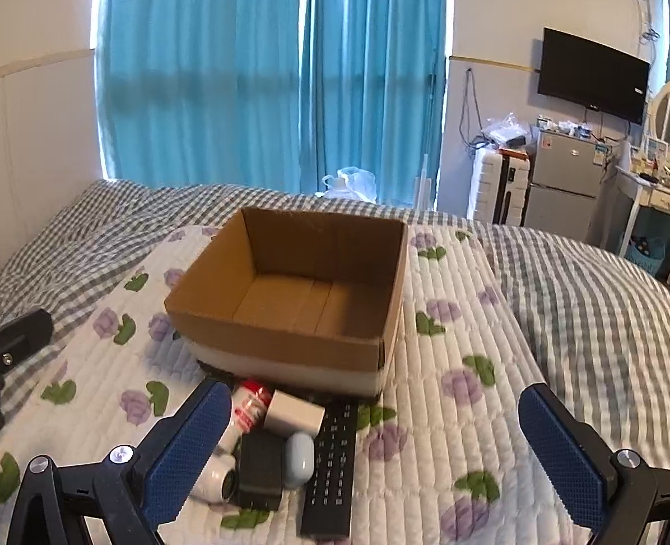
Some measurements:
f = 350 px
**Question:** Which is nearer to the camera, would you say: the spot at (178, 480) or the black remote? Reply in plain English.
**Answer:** The spot at (178, 480) is in front.

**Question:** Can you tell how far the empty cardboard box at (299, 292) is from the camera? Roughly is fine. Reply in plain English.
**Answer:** Estimated at 0.47 metres.

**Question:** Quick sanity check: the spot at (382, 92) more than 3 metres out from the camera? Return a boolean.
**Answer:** False

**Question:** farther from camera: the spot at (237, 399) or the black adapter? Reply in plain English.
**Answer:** The spot at (237, 399) is deeper.

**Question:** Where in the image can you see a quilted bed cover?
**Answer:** (433, 472)

